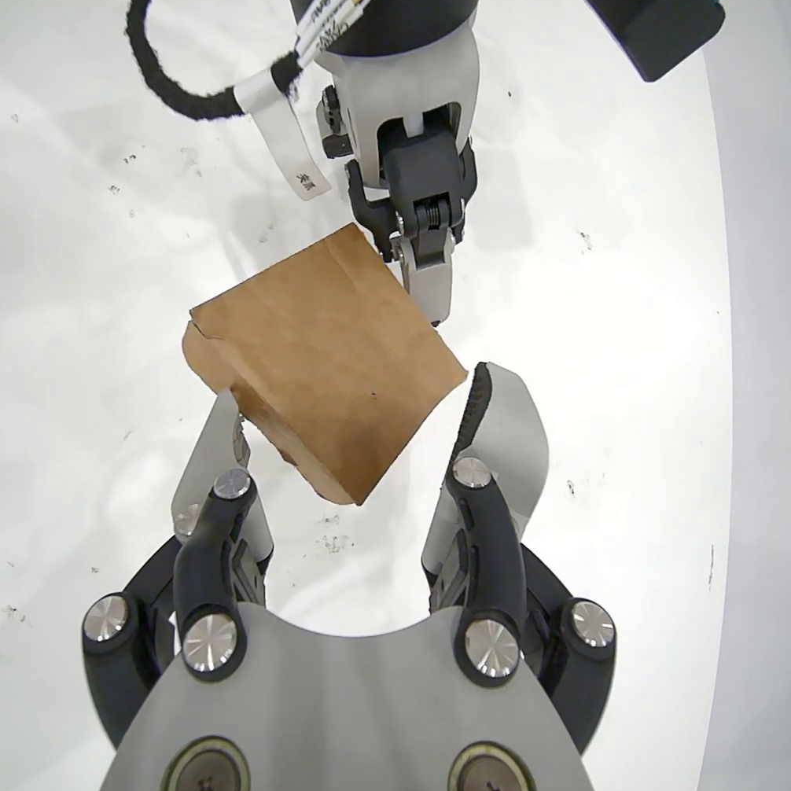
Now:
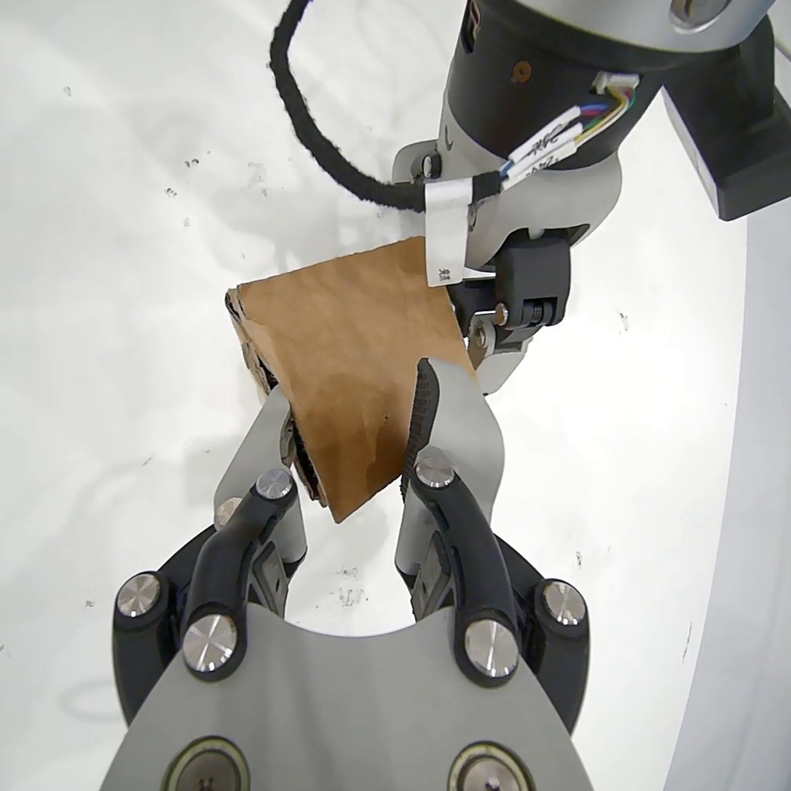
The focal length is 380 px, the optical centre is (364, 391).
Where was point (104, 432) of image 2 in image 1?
[86, 415]
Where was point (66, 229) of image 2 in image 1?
[27, 238]
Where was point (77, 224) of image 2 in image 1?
[36, 232]
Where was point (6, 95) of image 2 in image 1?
out of view
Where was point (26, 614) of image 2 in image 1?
[42, 586]
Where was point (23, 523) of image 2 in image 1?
[28, 504]
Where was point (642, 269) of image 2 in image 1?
[601, 186]
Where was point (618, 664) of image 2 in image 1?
[633, 593]
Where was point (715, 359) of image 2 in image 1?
[698, 268]
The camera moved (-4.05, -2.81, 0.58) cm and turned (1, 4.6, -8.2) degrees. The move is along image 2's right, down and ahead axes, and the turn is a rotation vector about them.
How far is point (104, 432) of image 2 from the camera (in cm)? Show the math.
Same point in image 1: (86, 415)
Lens distortion: small
Without the rotation = (86, 415) rotated by (-1, -4.6, 8.2) degrees = (35, 379)
Shift in x = 35 - 104 = -69 px
Pixels from centre = 35 - 364 = -329 px
Depth = (focal length * move right - pixels from centre * move ahead) / shift = (380 * (-4.05) - (-329) * 0.58) / (-69) = (-1539 - (-190.82)) / (-69) = -1348.18 / (-69) = 19.5 cm
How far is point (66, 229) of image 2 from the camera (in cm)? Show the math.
Same point in image 1: (27, 238)
Lens distortion: too large to triangulate
Depth by eye ~ 19.0 cm
